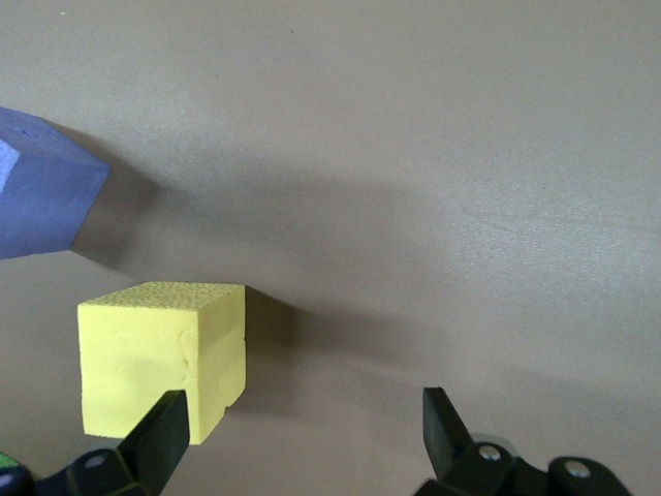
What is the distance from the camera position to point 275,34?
21.4 centimetres

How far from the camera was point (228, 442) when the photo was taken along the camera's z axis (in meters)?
0.239

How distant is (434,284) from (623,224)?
0.321 ft

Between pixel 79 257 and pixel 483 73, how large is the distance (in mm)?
253

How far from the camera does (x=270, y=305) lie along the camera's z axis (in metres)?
0.228

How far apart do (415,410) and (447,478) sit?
0.138 m

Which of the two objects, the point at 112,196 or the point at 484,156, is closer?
the point at 484,156

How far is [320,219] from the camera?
0.220 metres

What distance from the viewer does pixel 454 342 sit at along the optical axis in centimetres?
21.5

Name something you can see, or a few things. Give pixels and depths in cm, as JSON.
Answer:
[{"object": "purple block", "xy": [42, 197], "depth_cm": 19.9}]

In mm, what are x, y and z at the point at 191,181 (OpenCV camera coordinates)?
(-81, -39, 228)

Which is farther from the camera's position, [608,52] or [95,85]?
[95,85]

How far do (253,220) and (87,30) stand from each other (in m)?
0.147

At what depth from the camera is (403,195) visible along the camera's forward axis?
0.696 feet

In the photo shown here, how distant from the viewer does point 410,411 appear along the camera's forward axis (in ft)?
0.729

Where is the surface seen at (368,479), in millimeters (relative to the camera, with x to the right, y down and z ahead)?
(20, 133, 229)

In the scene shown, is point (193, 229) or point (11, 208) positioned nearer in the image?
point (11, 208)

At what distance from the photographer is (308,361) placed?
228 mm
